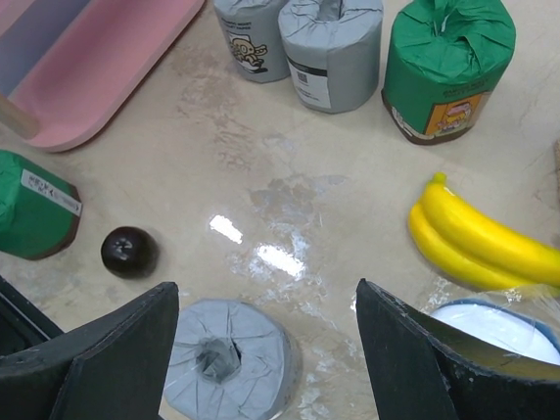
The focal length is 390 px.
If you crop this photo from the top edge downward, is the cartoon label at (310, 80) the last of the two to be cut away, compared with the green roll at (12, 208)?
no

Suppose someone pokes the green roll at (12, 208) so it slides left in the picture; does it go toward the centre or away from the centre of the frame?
away from the centre

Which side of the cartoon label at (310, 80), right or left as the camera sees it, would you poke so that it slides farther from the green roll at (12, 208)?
left

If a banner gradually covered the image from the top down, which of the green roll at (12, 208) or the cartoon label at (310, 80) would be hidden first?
the cartoon label

